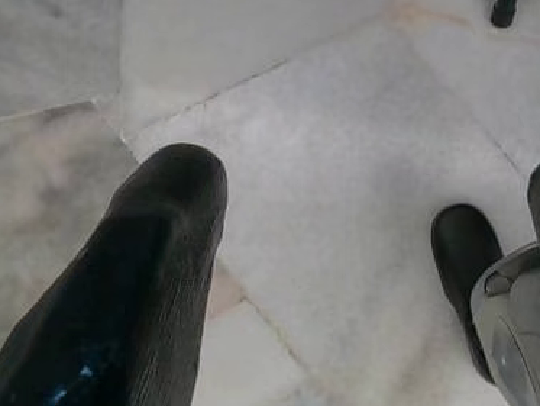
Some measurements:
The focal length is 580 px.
Measured from the camera, the farther of the point at <214, 238> and the marble floor at <304, 64> is the marble floor at <304, 64>.
The distance from the camera to the point at <128, 71> comes out to 61.6 centimetres.
The distance of the point at <214, 238> from the marble floor at <304, 64> is about 51.4 centimetres.
The camera is separated from the point at <236, 90> by 60.3 centimetres.
The Euclidean distance from the point at <420, 167> to the point at <70, 42> measures 38.6 centimetres.
Straight-line distance, the point at <174, 129> to the point at <119, 92>: 7.0 centimetres.
Going straight from the point at <128, 71> to the point at <236, 90> covers 11.5 centimetres.
From the lens, the point at <119, 92> is about 61.8 centimetres away.
